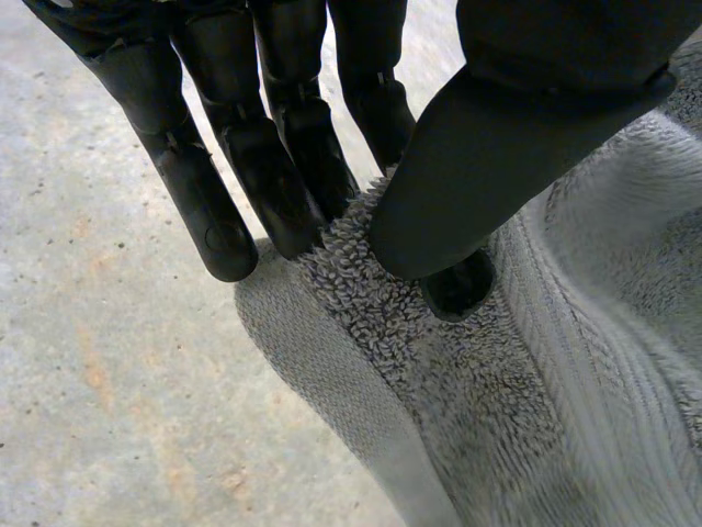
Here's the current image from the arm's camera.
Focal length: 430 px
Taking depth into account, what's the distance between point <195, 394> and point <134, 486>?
113 mm
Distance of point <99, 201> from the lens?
566 mm
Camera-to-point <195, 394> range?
514 mm
